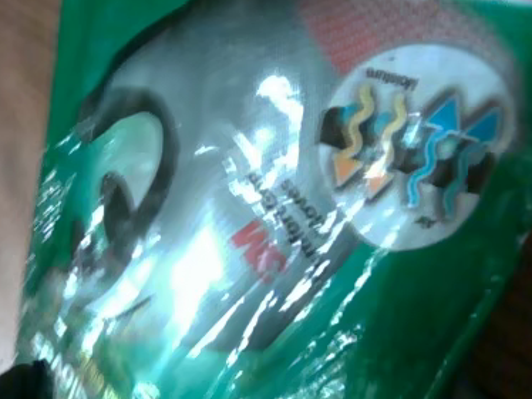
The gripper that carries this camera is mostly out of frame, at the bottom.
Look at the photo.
sideways alignment to the green packet @ (x=323, y=126): right: 1.6 cm
fingers to the green packet @ (x=323, y=126) forward along the tool axis: 1.0 cm
